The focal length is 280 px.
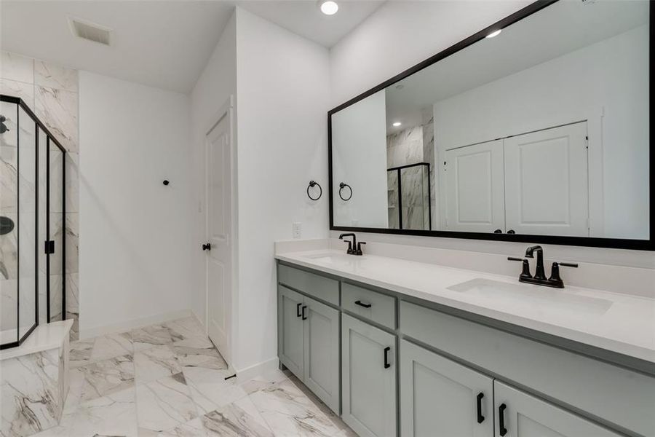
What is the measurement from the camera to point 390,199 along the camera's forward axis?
2018 millimetres

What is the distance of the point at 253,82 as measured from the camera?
2.09m

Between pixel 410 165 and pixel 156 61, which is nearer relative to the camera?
pixel 410 165

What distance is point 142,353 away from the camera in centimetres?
250

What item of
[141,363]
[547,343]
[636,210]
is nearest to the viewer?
[547,343]

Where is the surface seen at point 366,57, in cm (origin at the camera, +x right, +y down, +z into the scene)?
(30, -125, 220)

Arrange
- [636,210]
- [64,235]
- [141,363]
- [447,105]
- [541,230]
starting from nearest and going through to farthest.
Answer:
[636,210], [541,230], [447,105], [141,363], [64,235]

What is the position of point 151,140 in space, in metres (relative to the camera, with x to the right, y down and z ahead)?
(-2.00, -0.89, 3.22)

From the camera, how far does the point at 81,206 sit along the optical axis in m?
2.85

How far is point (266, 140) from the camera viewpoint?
2143mm

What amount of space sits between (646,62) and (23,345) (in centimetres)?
324

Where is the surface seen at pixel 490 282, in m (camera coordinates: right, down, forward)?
(0.77, 0.30, 1.34)

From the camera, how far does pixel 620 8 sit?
1104 millimetres

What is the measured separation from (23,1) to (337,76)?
2.27 m

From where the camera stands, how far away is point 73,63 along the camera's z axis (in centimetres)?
271

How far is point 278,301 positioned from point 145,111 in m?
2.70

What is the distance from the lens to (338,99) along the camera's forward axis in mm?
2453

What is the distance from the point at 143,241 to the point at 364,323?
287cm

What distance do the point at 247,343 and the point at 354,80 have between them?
2210mm

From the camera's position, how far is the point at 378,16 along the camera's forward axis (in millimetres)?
2098

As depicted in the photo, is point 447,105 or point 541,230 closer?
point 541,230

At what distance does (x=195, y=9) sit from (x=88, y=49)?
1.25 meters

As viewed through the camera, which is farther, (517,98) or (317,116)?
(317,116)
